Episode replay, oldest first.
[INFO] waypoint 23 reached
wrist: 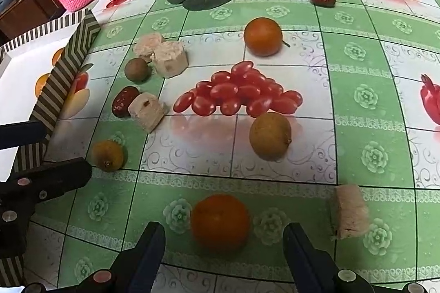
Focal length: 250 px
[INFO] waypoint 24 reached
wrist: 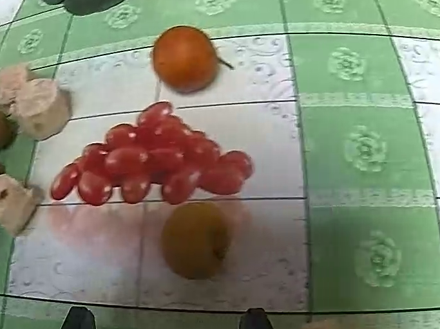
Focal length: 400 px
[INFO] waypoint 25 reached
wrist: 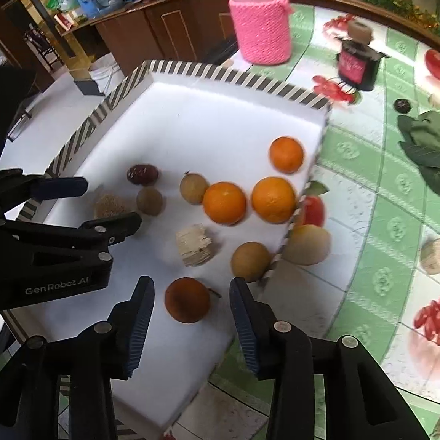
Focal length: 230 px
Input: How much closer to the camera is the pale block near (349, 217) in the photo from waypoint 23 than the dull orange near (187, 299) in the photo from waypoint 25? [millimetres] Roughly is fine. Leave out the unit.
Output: 28
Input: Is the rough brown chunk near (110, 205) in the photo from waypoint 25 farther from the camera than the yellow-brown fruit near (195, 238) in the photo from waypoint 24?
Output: yes
